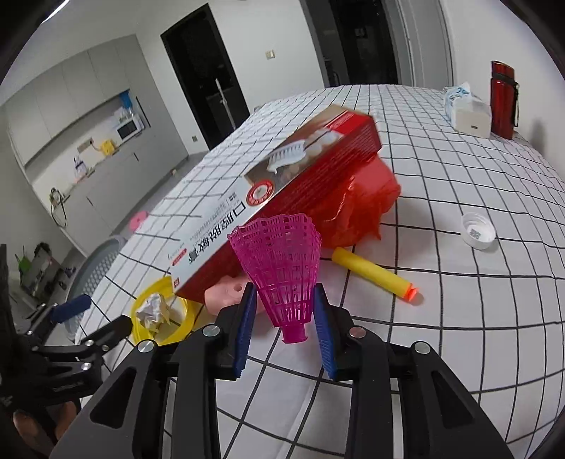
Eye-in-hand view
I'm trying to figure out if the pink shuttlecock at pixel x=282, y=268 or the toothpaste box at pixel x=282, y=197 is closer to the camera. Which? the pink shuttlecock
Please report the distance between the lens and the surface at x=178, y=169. 280 cm
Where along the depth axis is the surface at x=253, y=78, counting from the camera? 182 cm
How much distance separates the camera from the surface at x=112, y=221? 197 cm
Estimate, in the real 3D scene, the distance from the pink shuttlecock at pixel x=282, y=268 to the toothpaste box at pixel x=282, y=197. 5 cm
